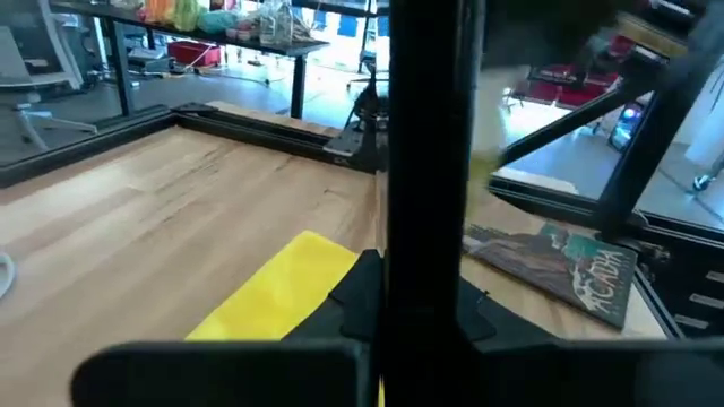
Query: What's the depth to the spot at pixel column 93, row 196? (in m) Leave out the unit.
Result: 0.433
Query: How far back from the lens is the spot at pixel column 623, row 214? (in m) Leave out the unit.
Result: 0.521
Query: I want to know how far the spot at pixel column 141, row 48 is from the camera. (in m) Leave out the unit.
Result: 4.212
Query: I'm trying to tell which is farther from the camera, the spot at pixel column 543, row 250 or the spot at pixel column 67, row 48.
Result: spot at pixel column 67, row 48
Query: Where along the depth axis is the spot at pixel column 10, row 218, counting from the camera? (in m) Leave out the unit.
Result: 0.375
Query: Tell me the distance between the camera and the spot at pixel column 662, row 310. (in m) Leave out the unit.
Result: 0.399
